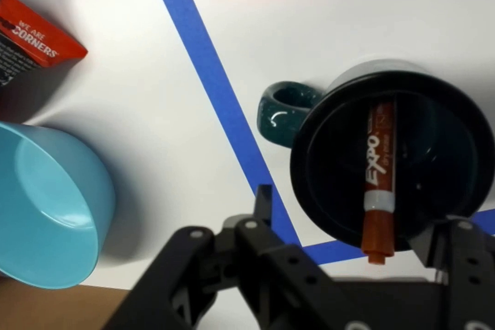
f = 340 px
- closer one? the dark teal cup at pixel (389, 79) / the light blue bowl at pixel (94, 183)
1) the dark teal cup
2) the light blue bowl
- 1) the dark teal cup
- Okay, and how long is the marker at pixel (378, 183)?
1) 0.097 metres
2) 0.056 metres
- 1) 0.097 metres
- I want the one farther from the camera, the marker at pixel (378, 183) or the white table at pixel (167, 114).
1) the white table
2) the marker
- 1) the white table
